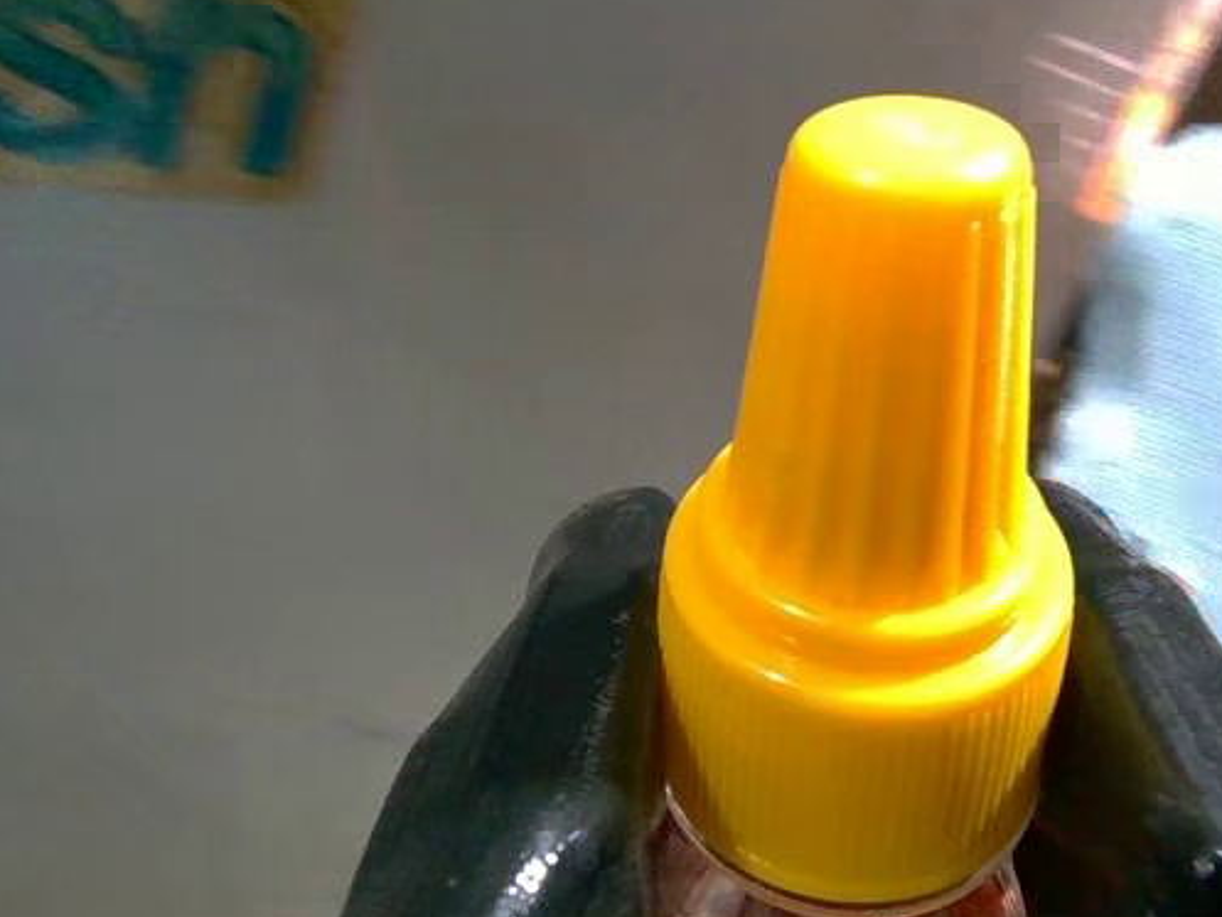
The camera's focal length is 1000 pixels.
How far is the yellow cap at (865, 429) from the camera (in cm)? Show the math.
Physical size ≈ 5.3 cm
Edge pixels: (865, 99), (865, 901)
Size in the image = 901 - 99 = 802 px
Distance = focal length * physical size / size in the image = 1000 * 5.3 / 802 = 6.6 cm
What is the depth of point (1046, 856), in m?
0.073
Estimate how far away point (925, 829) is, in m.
0.065
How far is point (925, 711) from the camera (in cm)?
6.0
